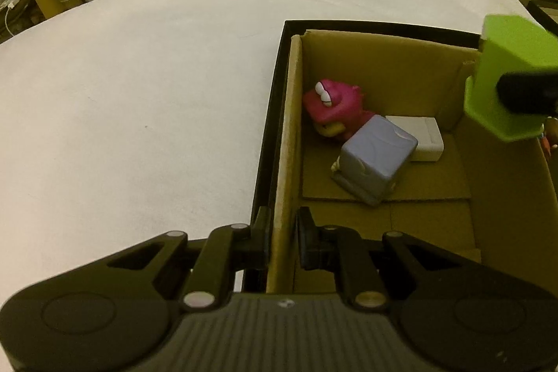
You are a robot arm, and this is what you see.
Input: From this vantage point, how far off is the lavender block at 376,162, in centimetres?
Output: 18.4
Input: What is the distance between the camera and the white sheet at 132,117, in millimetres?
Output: 295
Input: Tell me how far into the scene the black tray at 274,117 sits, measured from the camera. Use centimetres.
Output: 25.7
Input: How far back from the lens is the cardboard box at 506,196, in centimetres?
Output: 15.4
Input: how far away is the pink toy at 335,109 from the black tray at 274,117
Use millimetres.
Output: 74
